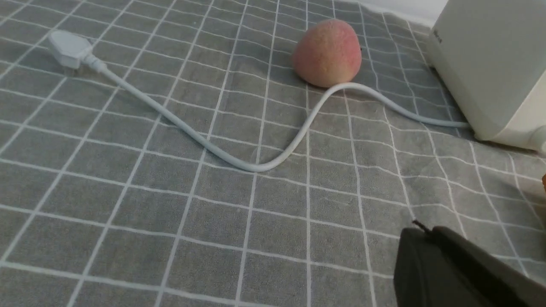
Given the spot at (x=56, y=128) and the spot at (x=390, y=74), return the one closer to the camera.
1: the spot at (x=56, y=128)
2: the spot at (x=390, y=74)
1

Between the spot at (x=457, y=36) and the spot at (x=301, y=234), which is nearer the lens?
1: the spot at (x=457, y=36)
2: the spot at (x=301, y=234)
2

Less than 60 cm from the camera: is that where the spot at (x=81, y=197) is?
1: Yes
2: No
1

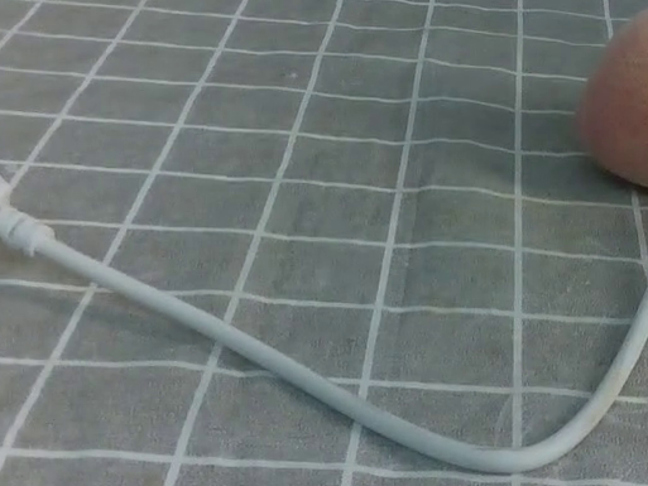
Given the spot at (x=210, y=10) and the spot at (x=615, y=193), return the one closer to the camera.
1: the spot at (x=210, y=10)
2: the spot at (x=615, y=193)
2

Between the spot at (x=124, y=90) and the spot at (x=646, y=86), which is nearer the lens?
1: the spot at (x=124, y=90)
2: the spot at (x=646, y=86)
2

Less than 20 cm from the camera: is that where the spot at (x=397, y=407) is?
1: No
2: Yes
1

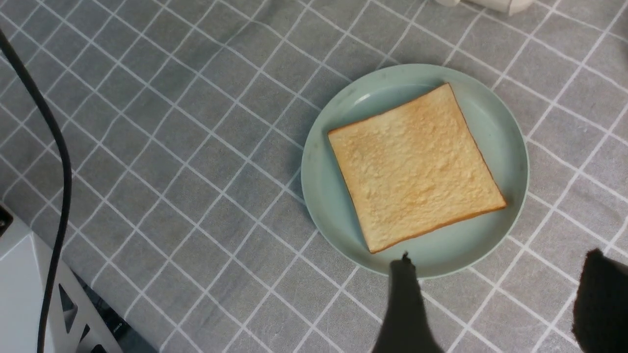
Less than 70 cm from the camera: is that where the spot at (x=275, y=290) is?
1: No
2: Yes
2

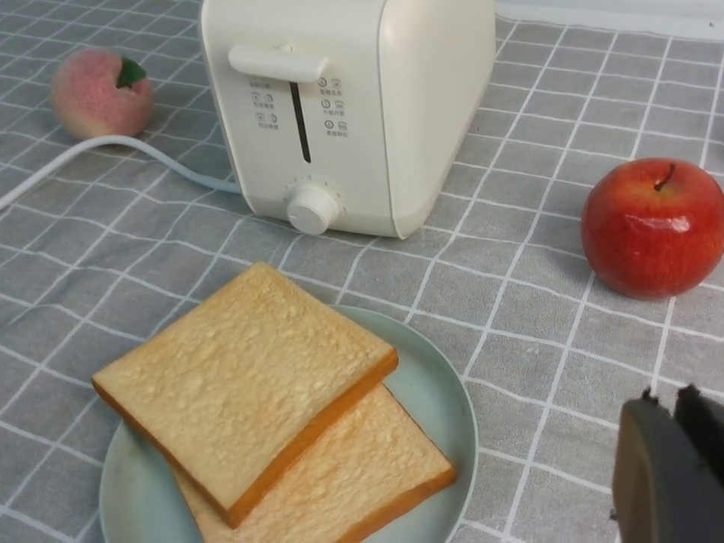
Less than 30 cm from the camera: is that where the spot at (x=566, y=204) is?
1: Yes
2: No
2

